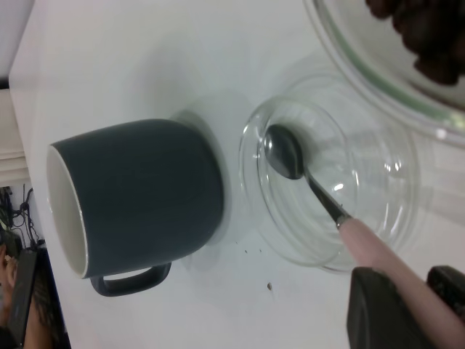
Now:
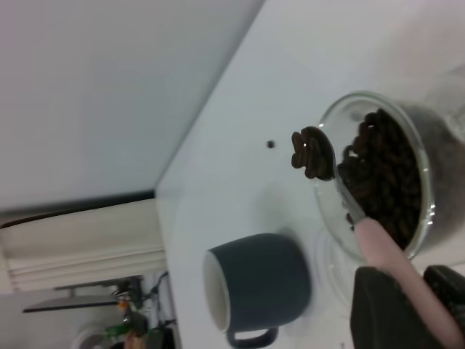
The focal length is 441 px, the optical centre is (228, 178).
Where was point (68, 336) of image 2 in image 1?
out of view
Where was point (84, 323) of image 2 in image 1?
out of view
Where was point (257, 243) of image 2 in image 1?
[139, 132]
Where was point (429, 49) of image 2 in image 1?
out of view
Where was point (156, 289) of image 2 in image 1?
[26, 204]
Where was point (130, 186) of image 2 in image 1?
out of view
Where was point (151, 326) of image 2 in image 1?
[24, 246]
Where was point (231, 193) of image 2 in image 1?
[103, 66]
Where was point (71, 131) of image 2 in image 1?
out of view
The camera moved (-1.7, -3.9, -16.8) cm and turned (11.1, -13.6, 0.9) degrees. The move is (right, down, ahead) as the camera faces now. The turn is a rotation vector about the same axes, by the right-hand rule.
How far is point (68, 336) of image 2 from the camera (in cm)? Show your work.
Same point in image 1: out of view, so can't triangulate
Estimated depth ≈ 237.1 cm
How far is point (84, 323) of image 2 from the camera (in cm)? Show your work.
Same point in image 1: out of view, so can't triangulate
Estimated depth ≈ 240.6 cm
